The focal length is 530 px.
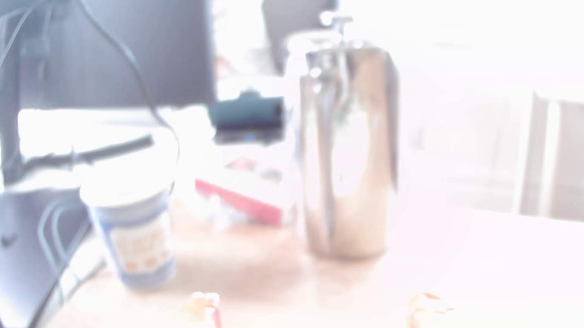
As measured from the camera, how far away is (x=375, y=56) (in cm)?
42.6

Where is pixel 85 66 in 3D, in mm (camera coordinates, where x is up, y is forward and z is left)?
(154, 726, 320)

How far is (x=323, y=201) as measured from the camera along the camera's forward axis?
454 millimetres

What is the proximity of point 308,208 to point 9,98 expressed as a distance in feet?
1.784

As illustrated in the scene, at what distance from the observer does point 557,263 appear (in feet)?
1.469

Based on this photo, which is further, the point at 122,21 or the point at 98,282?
the point at 122,21

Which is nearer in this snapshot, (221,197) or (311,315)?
(311,315)

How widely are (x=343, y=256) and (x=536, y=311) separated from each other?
0.601 ft

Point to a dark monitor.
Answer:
(104, 34)

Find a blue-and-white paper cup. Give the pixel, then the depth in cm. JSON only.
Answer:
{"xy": [135, 237], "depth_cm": 41.6}

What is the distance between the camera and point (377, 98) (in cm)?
43.0

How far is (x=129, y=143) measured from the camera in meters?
0.836

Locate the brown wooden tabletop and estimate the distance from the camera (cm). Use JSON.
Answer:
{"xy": [264, 269], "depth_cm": 47.2}

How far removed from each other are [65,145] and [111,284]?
447 millimetres

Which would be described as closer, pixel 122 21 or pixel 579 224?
pixel 579 224

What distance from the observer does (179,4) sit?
2.270 ft

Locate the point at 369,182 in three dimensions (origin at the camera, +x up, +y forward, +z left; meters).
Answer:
(-0.016, 0.452, -0.066)

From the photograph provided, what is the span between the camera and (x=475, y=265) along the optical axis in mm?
456

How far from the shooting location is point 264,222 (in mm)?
554

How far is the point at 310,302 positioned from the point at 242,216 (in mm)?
165

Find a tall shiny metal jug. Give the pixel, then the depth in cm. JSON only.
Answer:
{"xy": [347, 154], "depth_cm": 43.9}
